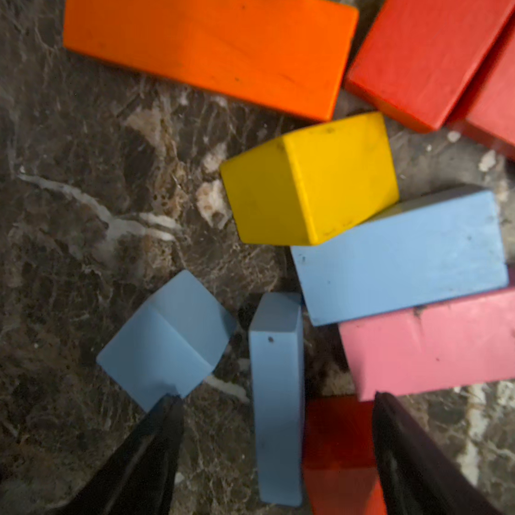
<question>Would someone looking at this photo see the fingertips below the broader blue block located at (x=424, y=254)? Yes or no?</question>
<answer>yes</answer>
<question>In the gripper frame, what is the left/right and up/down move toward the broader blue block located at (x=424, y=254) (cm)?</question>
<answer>right by 4.6 cm / up by 4.1 cm</answer>
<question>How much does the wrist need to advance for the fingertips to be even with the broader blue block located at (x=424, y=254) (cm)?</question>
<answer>around 1.7 cm</answer>
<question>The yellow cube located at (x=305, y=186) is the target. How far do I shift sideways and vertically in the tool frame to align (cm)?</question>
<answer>right by 0.9 cm / up by 6.2 cm</answer>
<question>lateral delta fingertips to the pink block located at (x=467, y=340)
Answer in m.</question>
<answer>right by 0.060 m</answer>
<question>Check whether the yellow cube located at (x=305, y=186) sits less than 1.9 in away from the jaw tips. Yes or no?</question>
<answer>no</answer>
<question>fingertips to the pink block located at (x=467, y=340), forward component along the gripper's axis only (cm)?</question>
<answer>around 0.8 cm</answer>
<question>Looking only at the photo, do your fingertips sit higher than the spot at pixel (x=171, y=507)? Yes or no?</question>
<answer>yes</answer>
